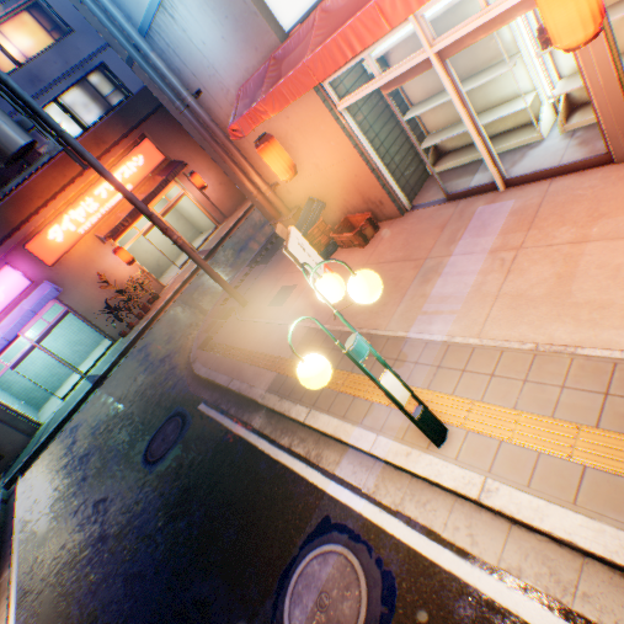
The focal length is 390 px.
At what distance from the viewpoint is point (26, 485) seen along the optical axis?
1295 cm

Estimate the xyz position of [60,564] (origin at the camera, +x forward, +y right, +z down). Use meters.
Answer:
(8.07, -5.07, 5.08)

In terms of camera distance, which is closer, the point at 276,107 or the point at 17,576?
the point at 276,107

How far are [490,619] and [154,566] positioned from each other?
508 centimetres

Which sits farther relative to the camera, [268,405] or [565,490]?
[268,405]

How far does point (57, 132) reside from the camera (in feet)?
25.7

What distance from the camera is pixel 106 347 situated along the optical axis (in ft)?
60.2

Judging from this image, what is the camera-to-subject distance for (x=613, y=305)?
3.93 m

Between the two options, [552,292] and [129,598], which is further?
[129,598]

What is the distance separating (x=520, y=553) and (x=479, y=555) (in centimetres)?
34

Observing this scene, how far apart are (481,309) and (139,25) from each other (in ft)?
27.7

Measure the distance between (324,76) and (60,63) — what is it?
16455 mm

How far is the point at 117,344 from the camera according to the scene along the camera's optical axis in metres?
17.4

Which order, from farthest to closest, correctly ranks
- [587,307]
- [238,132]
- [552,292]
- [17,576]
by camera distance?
[17,576] → [238,132] → [552,292] → [587,307]

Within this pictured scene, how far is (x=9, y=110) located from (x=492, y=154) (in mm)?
17745

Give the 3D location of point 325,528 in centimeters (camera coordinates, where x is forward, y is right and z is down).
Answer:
(464, 15, 250)

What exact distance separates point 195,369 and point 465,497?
7377 mm

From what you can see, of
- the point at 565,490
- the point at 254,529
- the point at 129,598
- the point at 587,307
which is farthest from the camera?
the point at 129,598

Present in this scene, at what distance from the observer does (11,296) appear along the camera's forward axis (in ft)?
49.8

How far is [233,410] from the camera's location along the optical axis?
7.69 m

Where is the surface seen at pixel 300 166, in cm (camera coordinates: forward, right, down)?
(848, -25, -317)

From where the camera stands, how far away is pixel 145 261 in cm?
2109

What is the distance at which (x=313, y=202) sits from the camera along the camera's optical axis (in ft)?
30.3
